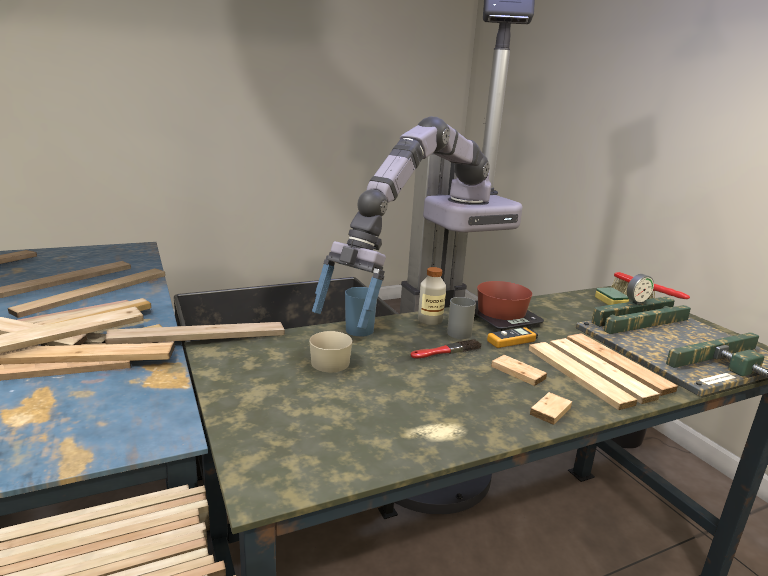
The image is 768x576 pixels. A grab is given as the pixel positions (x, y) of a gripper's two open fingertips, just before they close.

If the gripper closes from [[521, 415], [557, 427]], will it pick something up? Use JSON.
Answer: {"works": false, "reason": "slips"}

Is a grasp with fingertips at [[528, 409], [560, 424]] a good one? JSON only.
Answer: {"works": true}

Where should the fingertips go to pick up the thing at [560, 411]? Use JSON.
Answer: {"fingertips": [[534, 401], [573, 416]]}

